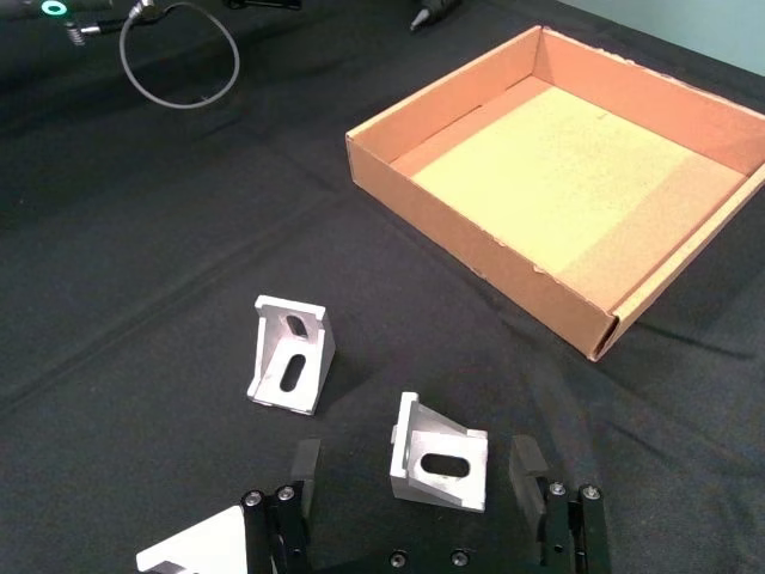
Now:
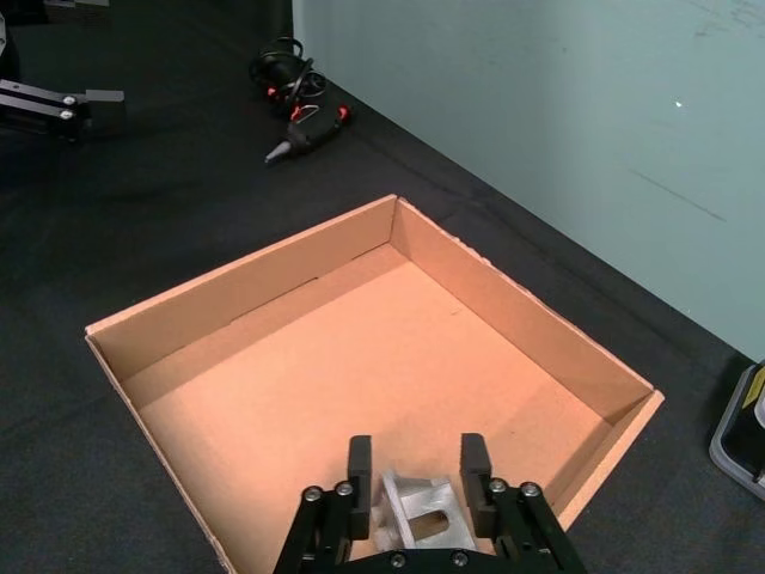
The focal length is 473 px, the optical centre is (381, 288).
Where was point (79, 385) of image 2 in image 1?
[335, 188]
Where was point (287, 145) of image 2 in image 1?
[426, 12]
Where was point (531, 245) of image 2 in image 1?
[659, 61]
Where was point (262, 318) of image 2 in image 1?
[448, 135]
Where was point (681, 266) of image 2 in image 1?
out of view
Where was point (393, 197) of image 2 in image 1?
[538, 28]
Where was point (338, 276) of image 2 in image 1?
[497, 103]
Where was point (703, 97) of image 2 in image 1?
out of view
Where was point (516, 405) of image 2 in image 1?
[667, 172]
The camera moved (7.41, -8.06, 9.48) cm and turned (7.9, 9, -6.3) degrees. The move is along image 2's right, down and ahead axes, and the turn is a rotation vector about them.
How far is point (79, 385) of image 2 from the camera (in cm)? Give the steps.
Same point in image 1: (335, 188)
Lens distortion: small
With the camera's turn undone = (335, 188) rotated by (-7.9, -9, 6.3) degrees = (268, 244)
Disparity in x = 268 - 79 = 189 px
Pixels from centre = 268 - 381 = -113 px
Depth = (focal length × move right - pixels from centre × move ahead) / disparity = (473 × 7.41 - (-113) × 9.48) / 189 = (3504.93 - (-1071.24)) / 189 = 4576.17 / 189 = 24.2 cm
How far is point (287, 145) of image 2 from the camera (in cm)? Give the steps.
Same point in image 1: (426, 12)
Lens distortion: small
With the camera's turn undone = (426, 12) rotated by (-7.9, -9, 6.3) degrees = (376, 97)
Disparity in x = 376 - 287 = 89 px
Pixels from centre = 376 - 381 = -5 px
Depth = (focal length × move right - pixels from centre × move ahead) / disparity = (473 × 7.41 - (-5) × 9.48) / 89 = (3504.93 - (-47.4)) / 89 = 3552.33 / 89 = 39.9 cm
